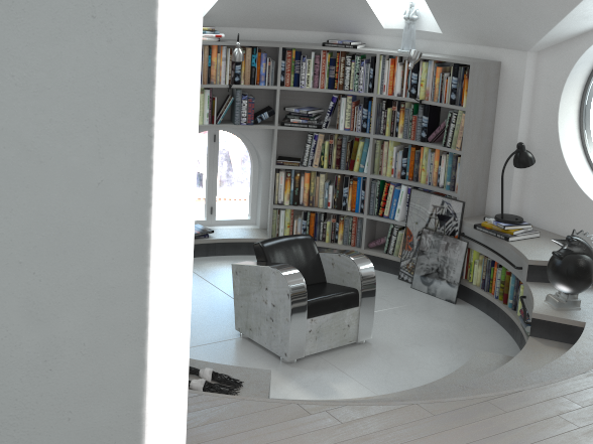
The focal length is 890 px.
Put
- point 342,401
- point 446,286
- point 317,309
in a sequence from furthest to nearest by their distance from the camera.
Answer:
point 446,286, point 317,309, point 342,401

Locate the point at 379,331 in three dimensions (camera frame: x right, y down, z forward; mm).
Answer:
(645, 852, 7108)

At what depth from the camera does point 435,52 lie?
8149mm

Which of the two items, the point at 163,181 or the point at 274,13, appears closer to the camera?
the point at 163,181

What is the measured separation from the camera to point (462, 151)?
25.3 feet

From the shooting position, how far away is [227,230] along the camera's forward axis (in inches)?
350

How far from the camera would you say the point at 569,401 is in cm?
461

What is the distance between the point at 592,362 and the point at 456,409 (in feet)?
4.83

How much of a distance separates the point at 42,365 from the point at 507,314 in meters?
5.10

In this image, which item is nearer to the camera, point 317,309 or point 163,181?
point 163,181

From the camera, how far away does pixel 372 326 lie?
6846 mm

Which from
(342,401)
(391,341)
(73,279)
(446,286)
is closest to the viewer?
(73,279)

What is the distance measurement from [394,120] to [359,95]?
397mm

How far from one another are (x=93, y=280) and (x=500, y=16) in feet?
16.8

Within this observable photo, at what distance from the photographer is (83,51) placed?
8.58 ft

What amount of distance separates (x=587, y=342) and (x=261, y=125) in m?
3.75

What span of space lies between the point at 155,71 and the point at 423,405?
240 centimetres

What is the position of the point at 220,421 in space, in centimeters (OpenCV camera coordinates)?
(-35, 91, 414)

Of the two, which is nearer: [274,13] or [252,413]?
[252,413]

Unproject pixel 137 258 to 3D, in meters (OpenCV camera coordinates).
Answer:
(-0.52, 0.12, 2.91)

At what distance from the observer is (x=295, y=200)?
861 cm

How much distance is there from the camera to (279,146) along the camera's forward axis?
8.76 metres

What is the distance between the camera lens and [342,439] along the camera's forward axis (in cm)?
407
